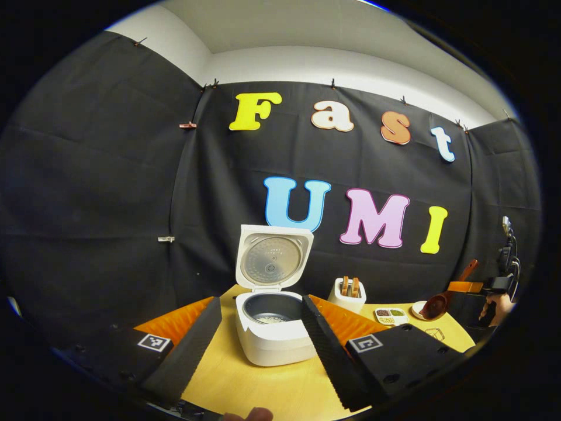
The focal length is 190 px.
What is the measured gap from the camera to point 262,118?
933 mm

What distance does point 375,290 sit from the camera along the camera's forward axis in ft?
2.595

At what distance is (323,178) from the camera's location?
0.890 meters

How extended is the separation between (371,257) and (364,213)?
9.76 inches

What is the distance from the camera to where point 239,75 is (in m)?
0.969

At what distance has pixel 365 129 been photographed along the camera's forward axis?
0.850 meters

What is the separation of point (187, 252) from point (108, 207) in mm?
531

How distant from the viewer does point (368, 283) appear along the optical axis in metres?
0.805

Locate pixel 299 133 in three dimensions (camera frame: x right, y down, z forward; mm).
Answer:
(109, -461, 906)

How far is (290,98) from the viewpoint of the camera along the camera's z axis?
2.990ft

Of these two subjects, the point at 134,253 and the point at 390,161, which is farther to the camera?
the point at 390,161

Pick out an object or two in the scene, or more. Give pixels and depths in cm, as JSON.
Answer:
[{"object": "white rice cooker", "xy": [274, 342], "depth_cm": 29.2}, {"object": "dark pot", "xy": [272, 316], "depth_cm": 54.3}]

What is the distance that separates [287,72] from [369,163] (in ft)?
2.810

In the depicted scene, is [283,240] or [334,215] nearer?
[283,240]

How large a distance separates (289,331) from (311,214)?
644mm

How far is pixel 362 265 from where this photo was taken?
818mm

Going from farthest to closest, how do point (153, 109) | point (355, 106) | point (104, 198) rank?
point (355, 106) > point (153, 109) > point (104, 198)

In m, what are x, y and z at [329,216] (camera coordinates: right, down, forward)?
(0.236, 0.033, 0.880)
